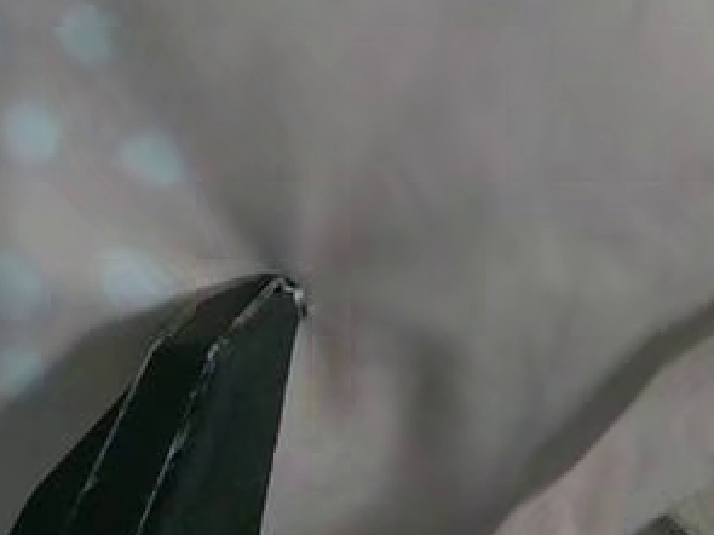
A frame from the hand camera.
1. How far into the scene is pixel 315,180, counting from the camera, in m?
0.101 m
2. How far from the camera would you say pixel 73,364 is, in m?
0.113 m
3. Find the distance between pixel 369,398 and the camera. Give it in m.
0.120 m
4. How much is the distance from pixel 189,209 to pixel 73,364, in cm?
2.4 cm
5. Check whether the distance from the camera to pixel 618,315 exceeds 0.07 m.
Yes
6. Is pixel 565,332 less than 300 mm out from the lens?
Yes
